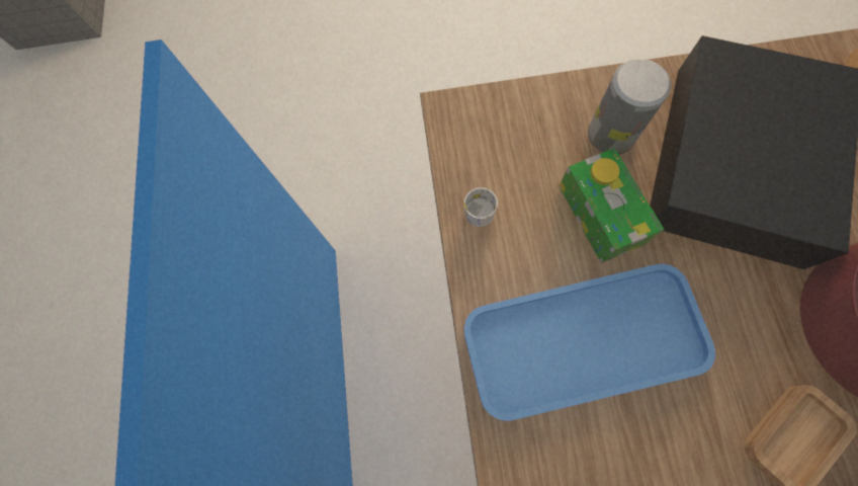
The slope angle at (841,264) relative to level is 89 degrees.
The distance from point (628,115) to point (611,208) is 4.4 inches.
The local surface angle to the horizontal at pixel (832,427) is 1 degree.
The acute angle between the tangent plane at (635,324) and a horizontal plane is 0 degrees.
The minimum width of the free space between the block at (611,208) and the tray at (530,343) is 0.8 inches.
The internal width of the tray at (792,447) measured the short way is 2.0 inches.
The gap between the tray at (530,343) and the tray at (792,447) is 3.2 inches.
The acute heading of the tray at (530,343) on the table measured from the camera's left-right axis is 13 degrees.
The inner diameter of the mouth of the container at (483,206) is 1.6 inches.
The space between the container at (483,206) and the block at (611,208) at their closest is 3.7 inches.
